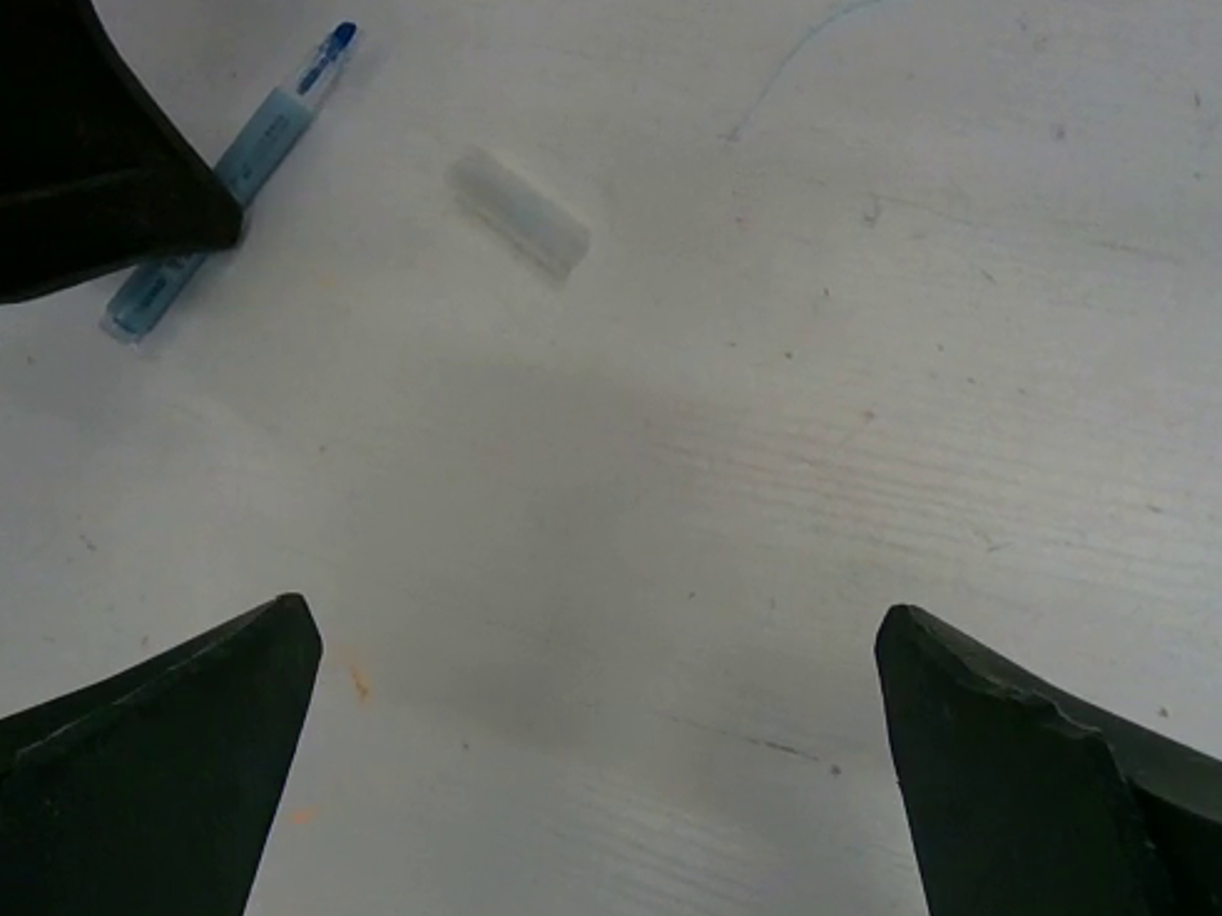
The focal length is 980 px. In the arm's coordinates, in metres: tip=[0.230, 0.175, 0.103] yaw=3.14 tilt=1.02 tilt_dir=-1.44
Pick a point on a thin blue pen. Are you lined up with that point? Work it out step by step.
Thin blue pen: pixel (289, 113)
Spot straight below the gripper: (686, 632)
Gap right in the image ≈ -0.109 m
Gap up in the image ≈ 0.140 m
Image right, in the arm's axes = (cos(yaw), sin(yaw)) = (cos(3.14), sin(3.14)) = (-1.000, 0.002)
Image up, in the arm's axes = (-sin(yaw), cos(yaw)) = (-0.002, -1.000)
Move = gap right · image right + gap up · image up = -0.109 · (-1.000, 0.002) + 0.140 · (-0.002, -1.000) = (0.109, -0.140) m
Goal = tip + move = (0.230, 0.175) + (0.109, -0.140) = (0.339, 0.035) m
Distance to move = √(0.109² + (-0.140)²) = 0.177 m
Lined up (within 0.02 m)? 0.177 ≥ 0.02, so no
